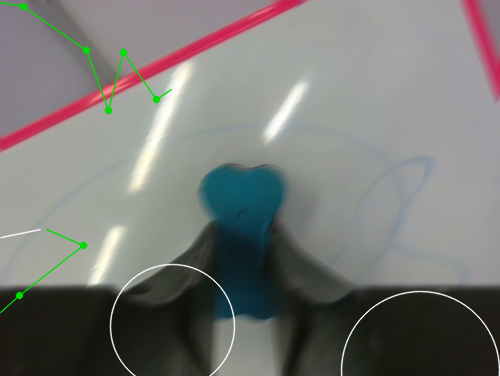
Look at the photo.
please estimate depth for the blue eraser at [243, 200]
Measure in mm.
131 mm
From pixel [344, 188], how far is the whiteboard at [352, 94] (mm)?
47 mm
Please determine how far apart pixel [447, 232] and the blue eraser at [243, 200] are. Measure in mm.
103 mm
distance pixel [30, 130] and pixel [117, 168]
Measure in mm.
43 mm
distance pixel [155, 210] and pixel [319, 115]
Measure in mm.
97 mm
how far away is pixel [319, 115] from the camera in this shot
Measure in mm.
152 mm
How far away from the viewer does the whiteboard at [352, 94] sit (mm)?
150 mm
